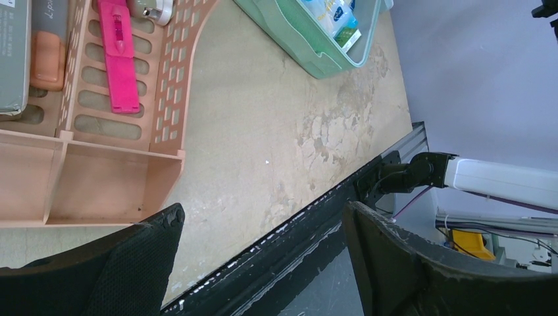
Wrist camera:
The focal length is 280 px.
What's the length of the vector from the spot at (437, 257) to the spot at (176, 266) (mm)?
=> 309 millimeters
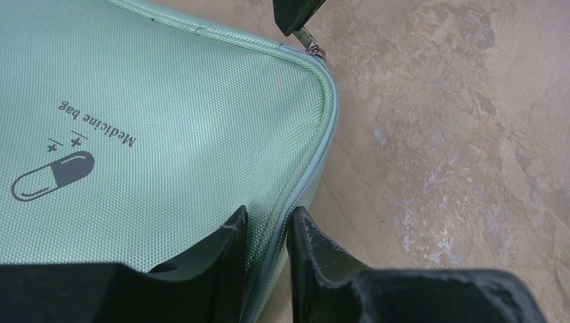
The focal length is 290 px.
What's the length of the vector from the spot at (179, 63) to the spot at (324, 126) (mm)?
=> 98 millimeters
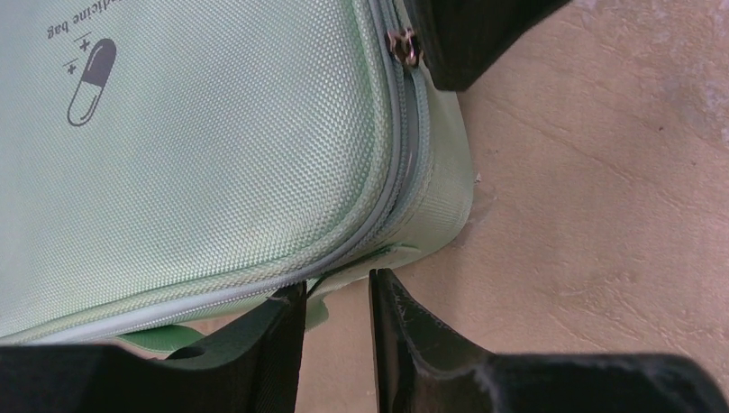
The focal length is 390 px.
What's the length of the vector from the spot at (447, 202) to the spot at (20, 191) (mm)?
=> 197 millimeters
